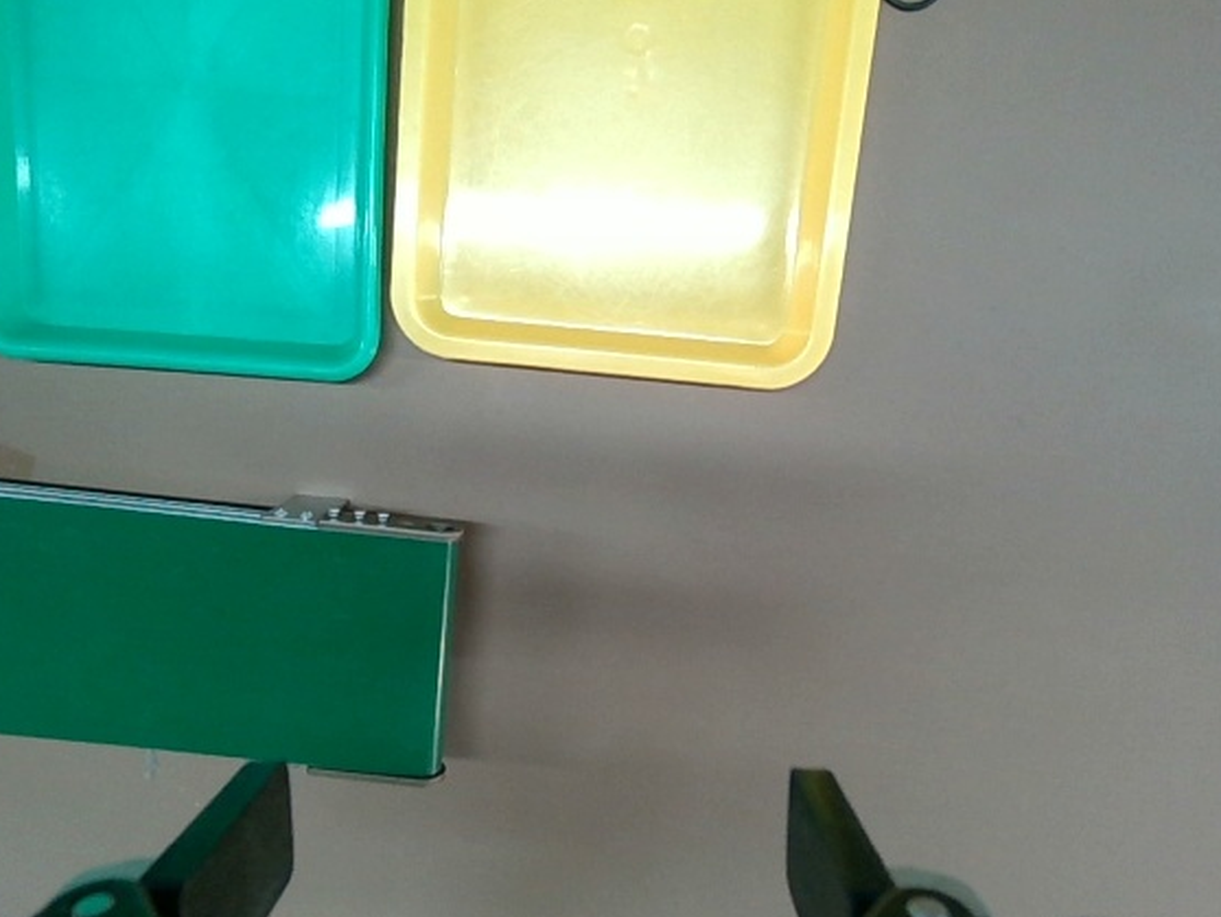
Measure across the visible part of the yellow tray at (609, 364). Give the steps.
Physical size ≈ 26.5 cm
Edge pixels: (399, 150), (855, 172)
Size in the image = √((855 − 399)² + (172 − 150)²) = 457 px
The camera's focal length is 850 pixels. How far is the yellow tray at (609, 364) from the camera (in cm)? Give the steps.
Depth = focal length × physical size / size in the image = 850 × 26.5 / 457 = 49.3 cm
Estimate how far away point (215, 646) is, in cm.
49.8
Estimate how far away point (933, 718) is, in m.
0.578
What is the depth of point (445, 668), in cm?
50.8
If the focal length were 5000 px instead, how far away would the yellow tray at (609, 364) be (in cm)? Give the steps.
Depth = focal length × physical size / size in the image = 5000 × 26.5 / 457 = 289.9 cm
